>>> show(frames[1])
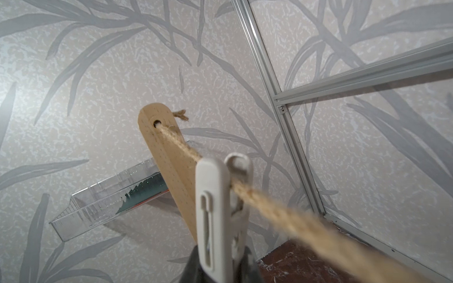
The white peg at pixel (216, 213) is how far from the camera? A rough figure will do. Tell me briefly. 68 millimetres.
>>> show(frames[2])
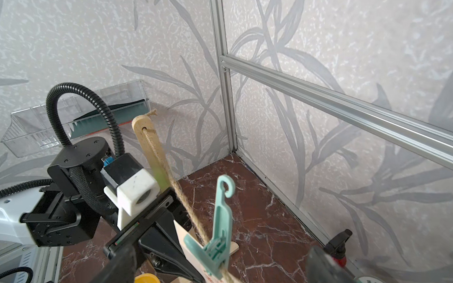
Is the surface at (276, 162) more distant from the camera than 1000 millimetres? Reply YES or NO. NO
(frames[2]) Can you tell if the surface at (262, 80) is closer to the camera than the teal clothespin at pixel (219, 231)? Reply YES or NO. NO
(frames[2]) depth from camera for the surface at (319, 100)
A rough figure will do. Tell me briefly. The camera is 407 millimetres from the surface at (319, 100).
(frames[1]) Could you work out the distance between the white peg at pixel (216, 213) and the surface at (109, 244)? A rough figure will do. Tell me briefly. Best guess: 641 millimetres.
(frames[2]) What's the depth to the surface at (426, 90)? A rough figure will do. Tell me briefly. 286 millimetres.
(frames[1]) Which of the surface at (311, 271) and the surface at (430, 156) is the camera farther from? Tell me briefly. Farther: the surface at (311, 271)
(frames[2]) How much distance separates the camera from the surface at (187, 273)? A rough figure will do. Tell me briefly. 207 millimetres, roughly.
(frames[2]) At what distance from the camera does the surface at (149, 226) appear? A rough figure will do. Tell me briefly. The surface at (149, 226) sits about 220 millimetres away.
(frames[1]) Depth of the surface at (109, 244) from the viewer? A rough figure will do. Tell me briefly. About 552 millimetres from the camera.
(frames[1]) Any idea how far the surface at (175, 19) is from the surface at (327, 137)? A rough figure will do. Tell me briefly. approx 525 millimetres
